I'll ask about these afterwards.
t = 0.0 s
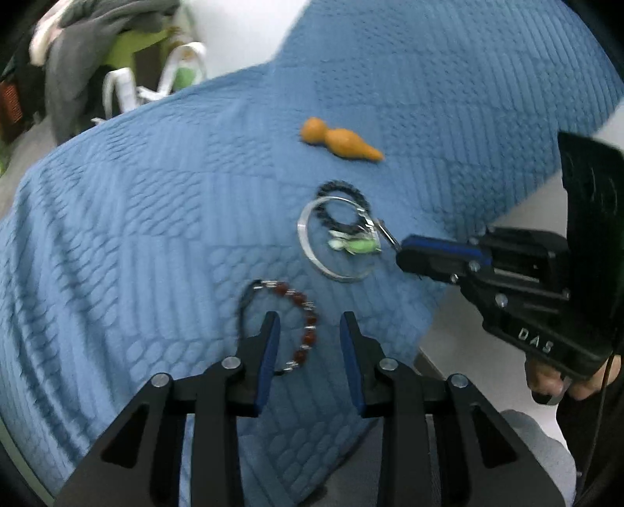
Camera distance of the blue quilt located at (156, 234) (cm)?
Around 14.3 cm.
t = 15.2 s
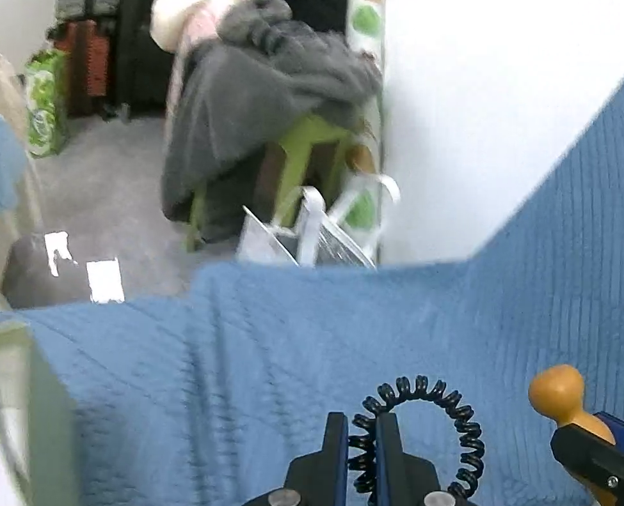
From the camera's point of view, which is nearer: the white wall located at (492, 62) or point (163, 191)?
The white wall located at (492, 62).
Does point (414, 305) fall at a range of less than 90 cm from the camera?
Yep.
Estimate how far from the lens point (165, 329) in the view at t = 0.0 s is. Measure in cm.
Around 12.2 cm.
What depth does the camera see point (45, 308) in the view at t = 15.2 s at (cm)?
Around 30.7 cm.
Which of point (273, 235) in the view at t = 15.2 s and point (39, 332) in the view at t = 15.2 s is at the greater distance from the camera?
Point (273, 235) in the view at t = 15.2 s.
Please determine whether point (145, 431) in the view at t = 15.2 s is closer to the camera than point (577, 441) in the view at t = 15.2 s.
Nope.
